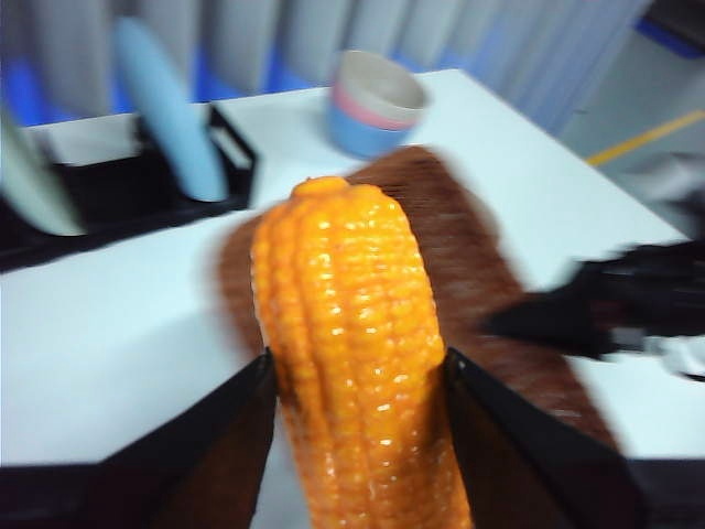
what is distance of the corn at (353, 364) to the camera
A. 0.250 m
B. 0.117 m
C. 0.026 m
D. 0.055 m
B. 0.117 m

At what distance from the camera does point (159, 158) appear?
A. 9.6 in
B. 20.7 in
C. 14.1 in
B. 20.7 in

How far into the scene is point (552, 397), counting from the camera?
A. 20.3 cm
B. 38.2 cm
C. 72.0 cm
B. 38.2 cm

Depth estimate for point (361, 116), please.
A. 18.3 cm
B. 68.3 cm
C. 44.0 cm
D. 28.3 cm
B. 68.3 cm

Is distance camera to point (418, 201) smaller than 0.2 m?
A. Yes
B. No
B. No

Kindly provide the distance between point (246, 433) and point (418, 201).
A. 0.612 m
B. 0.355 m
B. 0.355 m

